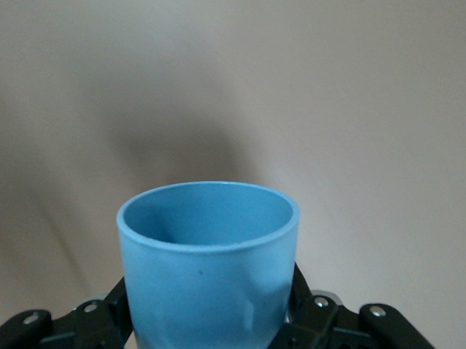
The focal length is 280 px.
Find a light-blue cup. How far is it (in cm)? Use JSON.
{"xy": [209, 246], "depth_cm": 9.2}
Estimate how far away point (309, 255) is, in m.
0.251
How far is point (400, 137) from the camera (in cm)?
24.8
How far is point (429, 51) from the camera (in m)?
0.246
